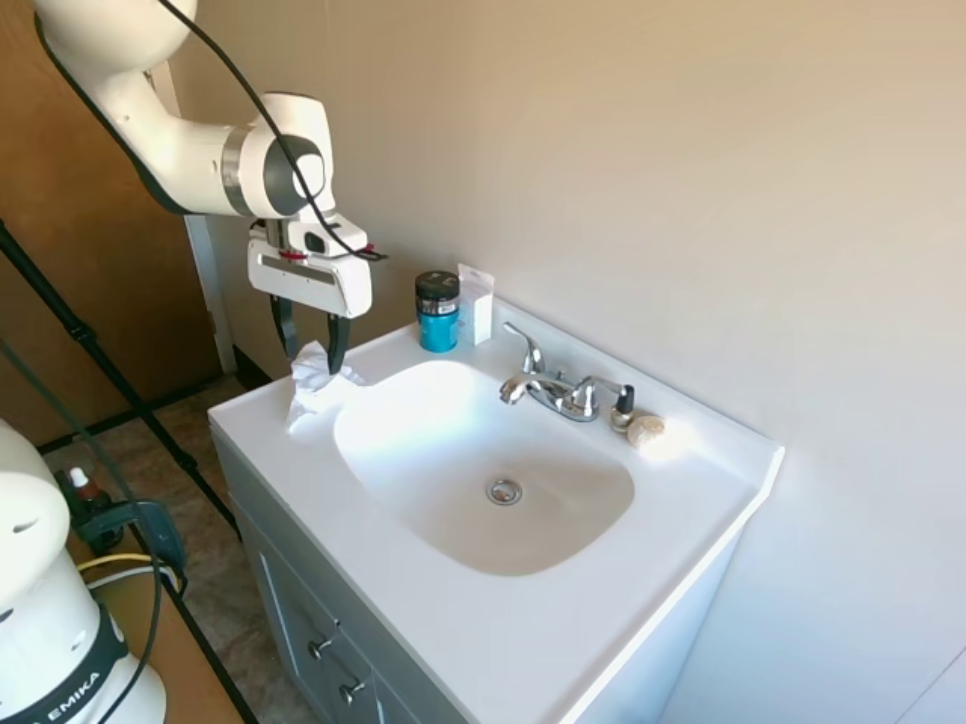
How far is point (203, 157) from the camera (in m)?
0.608
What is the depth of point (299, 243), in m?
0.720
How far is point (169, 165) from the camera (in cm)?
61.2
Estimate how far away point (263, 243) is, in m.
0.788
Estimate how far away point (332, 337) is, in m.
0.784
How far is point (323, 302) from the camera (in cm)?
75.9
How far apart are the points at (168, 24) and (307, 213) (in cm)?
29.7
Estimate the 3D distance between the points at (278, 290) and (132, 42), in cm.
40.0
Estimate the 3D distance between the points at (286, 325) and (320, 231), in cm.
17.7
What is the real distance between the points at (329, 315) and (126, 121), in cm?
30.4
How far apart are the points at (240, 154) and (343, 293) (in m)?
0.193
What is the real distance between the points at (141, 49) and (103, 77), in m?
0.067
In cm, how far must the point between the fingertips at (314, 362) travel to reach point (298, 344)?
4.3
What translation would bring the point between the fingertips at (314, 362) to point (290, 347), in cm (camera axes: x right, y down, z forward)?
-3.7, -2.1, 0.8
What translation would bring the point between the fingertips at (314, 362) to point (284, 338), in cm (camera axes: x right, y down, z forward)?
-4.3, -3.4, 0.3
